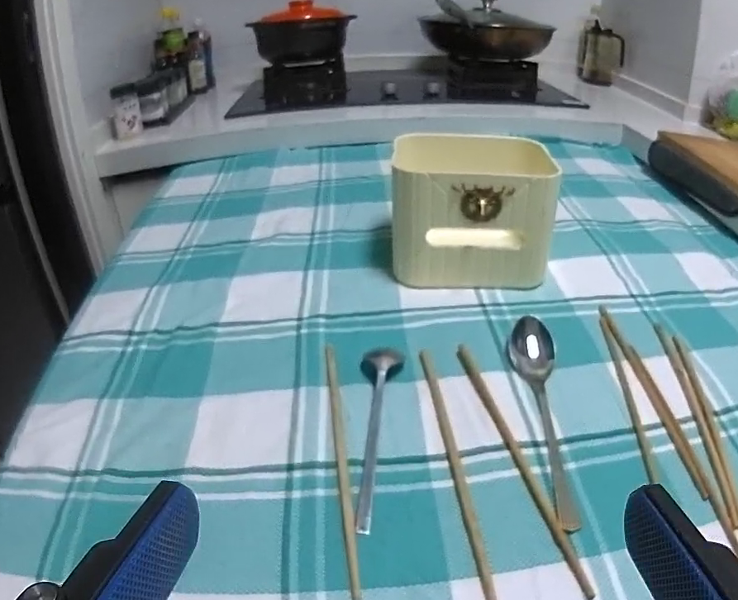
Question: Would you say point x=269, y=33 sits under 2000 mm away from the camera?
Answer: Yes

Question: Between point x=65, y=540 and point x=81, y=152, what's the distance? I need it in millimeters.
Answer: Around 754 mm

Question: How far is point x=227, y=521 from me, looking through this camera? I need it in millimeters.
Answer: Around 304 mm

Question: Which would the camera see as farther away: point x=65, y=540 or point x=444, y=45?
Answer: Point x=444, y=45

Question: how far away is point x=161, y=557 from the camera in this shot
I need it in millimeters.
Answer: Around 89 mm

